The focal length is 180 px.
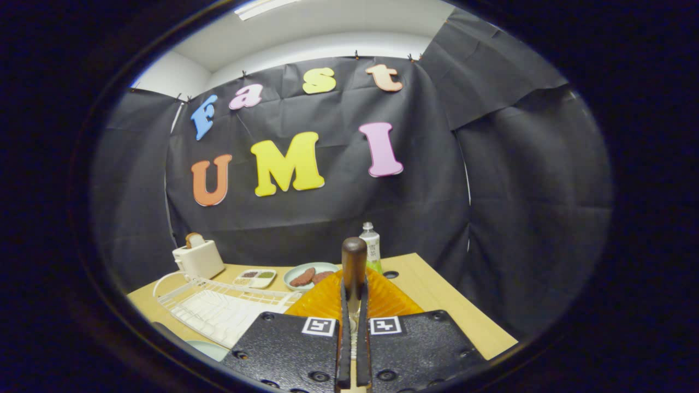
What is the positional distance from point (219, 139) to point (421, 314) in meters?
1.169

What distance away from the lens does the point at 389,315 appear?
0.226ft

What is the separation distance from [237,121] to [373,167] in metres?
0.850

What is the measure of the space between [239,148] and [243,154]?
2.34 inches

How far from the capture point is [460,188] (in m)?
0.812

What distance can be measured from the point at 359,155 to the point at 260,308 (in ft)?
2.644

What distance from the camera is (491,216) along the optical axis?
645 mm

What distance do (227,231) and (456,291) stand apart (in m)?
1.032

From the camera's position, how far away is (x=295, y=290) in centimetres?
45.1

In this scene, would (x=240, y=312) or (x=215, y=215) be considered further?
(x=215, y=215)

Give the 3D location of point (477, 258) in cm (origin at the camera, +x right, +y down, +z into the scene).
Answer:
(67.5, 37.2, 74.0)

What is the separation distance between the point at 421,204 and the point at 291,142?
29.44 inches

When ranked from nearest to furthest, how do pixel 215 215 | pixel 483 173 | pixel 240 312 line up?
pixel 240 312 < pixel 483 173 < pixel 215 215

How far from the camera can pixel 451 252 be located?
0.844m

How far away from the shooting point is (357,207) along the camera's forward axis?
0.814 metres

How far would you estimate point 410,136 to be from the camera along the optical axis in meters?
0.838

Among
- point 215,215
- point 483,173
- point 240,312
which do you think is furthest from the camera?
point 215,215

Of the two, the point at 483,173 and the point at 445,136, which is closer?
the point at 483,173

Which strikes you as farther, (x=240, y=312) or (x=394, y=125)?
(x=394, y=125)

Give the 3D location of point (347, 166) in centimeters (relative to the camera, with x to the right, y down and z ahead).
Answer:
(-3.6, -18.2, 82.3)

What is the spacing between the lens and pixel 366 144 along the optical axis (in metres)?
0.827

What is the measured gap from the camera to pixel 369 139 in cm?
82.7

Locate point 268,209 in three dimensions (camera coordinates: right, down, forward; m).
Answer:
(-0.418, 0.051, 0.789)
